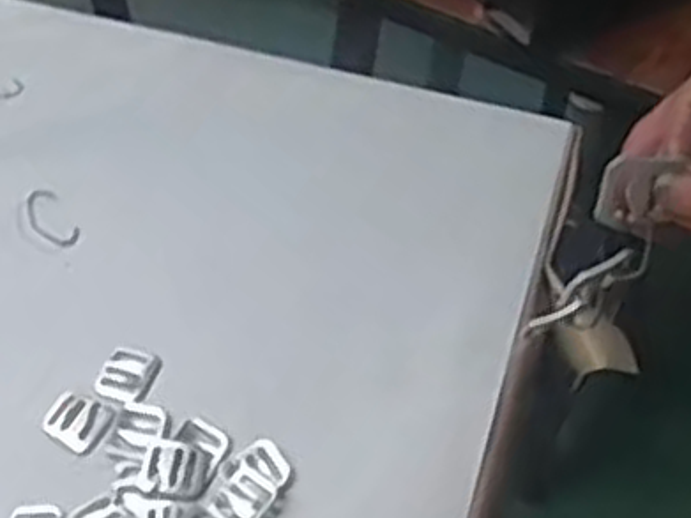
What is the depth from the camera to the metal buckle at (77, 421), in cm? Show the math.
Edges: (95, 398), (61, 449)
Actual size across the view ≈ 2.6 cm
Size in the image = sqrt((95 - 61)^2 + (449 - 398)^2) = 61 px
Focal length ≈ 1210 px
Depth = focal length * actual size / size in the image = 1210 * 2.6 / 61 = 51.6 cm
